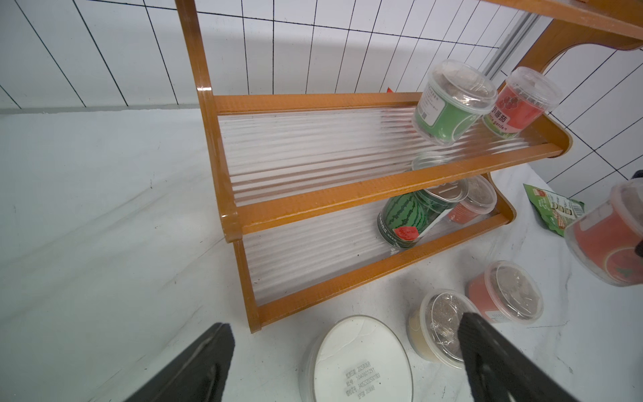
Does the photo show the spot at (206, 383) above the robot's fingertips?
no

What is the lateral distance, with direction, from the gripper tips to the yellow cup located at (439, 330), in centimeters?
12.0 cm to the right

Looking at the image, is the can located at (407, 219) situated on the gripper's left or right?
right

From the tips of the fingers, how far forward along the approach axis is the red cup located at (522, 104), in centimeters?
24.3 cm

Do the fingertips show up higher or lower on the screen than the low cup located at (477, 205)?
lower

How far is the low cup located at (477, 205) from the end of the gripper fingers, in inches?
13.3 in

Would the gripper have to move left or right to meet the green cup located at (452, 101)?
right

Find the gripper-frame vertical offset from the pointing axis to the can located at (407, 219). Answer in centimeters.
6.5 cm down

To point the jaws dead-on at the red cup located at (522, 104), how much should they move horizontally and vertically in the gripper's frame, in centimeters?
24.0 cm to the right, 6.2 cm up

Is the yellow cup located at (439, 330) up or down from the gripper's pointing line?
down

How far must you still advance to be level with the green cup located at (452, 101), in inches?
7.0 in

